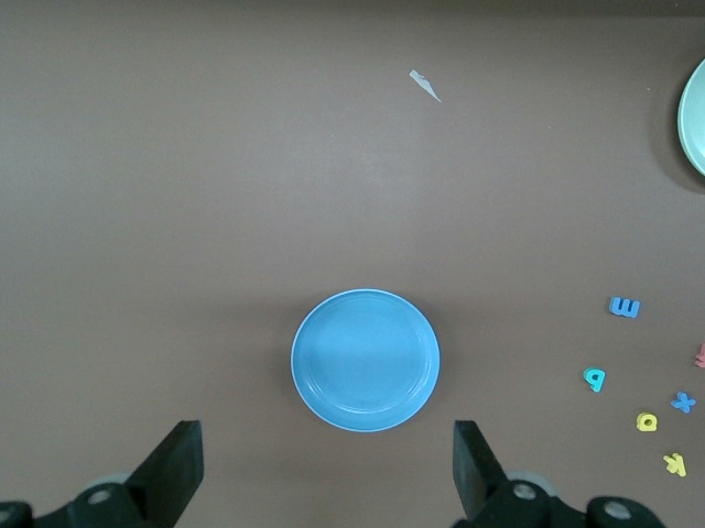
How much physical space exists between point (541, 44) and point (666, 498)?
667 mm

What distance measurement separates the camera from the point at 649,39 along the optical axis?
0.549 metres

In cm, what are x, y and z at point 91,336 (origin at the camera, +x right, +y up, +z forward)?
(-36.5, -9.3, 58.5)

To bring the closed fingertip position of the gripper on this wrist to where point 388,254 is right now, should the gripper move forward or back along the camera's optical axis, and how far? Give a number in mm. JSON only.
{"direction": "forward", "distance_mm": 413}

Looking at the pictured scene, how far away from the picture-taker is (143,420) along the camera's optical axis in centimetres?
59.9

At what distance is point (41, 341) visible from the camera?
1.921 feet

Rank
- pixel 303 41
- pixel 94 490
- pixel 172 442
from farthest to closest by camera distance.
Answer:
pixel 303 41 > pixel 172 442 > pixel 94 490

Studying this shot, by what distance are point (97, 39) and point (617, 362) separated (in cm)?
82.1

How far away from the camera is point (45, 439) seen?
60.1 cm

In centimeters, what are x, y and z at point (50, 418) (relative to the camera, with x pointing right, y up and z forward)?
(-43.2, -21.2, 59.8)

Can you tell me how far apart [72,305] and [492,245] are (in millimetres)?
580

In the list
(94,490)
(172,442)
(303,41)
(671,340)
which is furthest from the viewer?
(671,340)

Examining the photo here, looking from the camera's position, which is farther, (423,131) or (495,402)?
(495,402)

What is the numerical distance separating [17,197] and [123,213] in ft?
0.469

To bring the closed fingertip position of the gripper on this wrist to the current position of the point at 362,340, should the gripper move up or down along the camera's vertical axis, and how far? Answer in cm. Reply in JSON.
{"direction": "down", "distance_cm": 3.6}

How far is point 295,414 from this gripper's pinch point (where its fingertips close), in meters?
0.464

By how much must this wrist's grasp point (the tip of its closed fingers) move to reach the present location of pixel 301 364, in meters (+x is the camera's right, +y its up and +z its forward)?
(-0.064, -0.067, 0.413)

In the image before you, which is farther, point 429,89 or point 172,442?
point 429,89

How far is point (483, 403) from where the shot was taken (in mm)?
601

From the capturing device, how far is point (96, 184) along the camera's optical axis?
563 mm

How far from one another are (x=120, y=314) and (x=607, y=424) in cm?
70.2

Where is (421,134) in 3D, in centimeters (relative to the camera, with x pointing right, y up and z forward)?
(8.6, 17.6, 56.0)

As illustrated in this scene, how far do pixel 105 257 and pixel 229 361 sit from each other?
219 millimetres

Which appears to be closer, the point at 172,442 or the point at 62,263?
the point at 172,442

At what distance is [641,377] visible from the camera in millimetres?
599

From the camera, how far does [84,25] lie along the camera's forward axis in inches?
21.28

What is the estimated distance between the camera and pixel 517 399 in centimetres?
60.0
